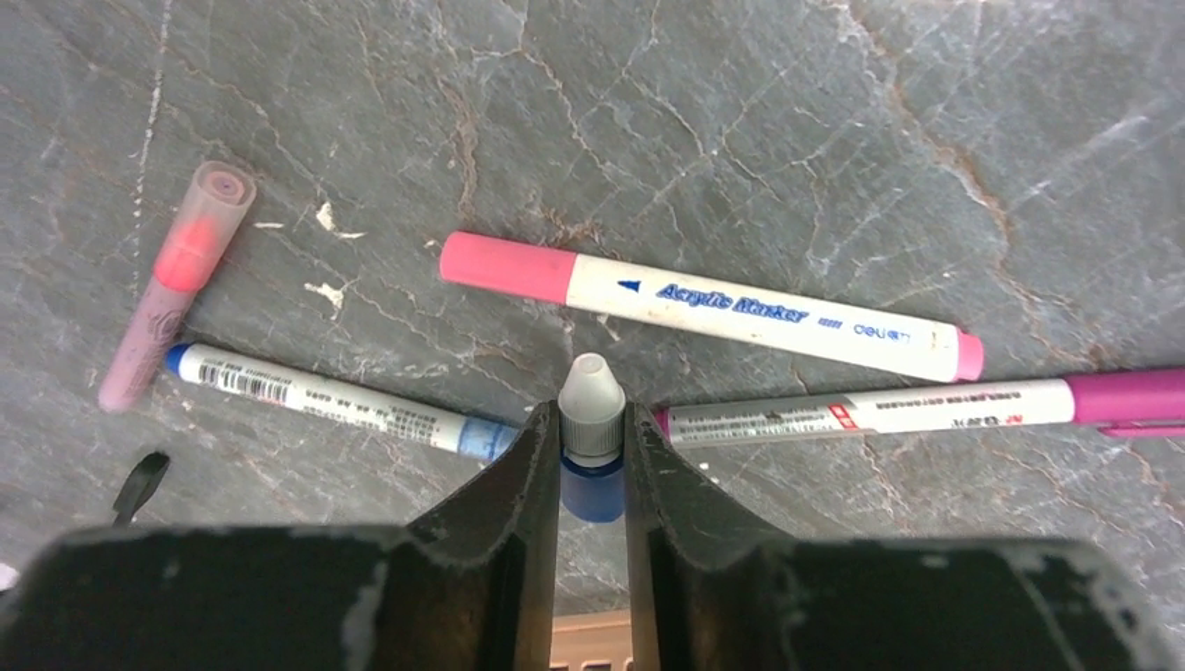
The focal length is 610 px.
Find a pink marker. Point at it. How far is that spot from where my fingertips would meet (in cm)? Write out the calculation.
Where the fingertips would meet: pixel (594, 413), depth ≈ 14.9 cm
Pink marker: pixel (874, 338), depth ≈ 13.1 cm
Forward = object depth − fingertip depth = 13.1 − 14.9 = -1.8 cm
Right of the fingertips ≈ 6.1 cm
Down from the fingertips ≈ -1.8 cm
Distance = √(forward² + right² + down²) = √((-1.8)² + 6.1² + (-1.8)²) = 6.6 cm
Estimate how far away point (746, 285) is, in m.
0.136
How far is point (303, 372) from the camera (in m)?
0.179
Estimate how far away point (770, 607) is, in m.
0.032
